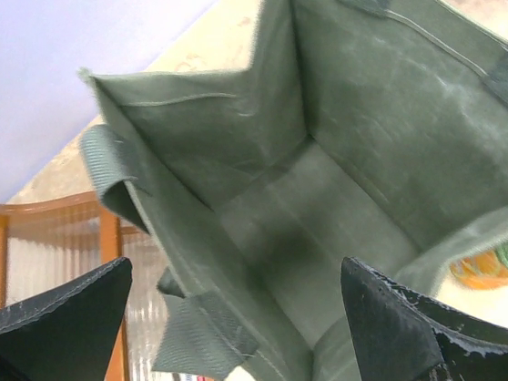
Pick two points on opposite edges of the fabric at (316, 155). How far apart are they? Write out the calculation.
Physical size ≈ 20.8 cm
Endpoints: (175, 280), (468, 21)
Apparent size = √((468 − 175)² + (280 − 21)²) = 391 px
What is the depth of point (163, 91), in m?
0.225
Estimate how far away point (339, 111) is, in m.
0.372
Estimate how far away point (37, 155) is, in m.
0.556
